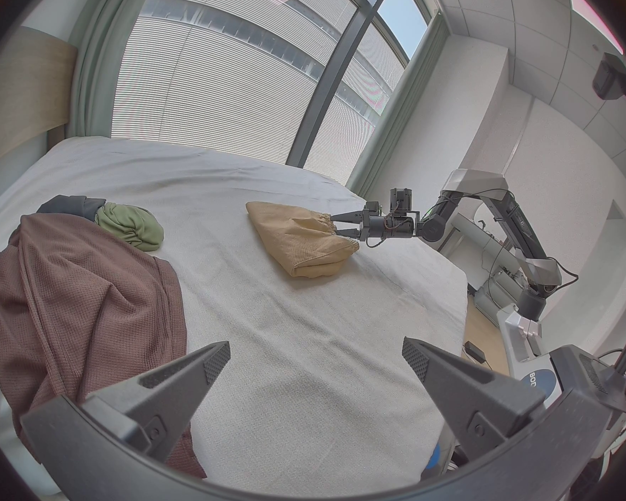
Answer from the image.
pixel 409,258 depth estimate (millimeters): 693
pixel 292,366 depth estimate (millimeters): 204
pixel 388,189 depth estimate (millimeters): 2010
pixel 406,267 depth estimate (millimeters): 608
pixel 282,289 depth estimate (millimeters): 308
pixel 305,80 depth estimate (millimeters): 1113
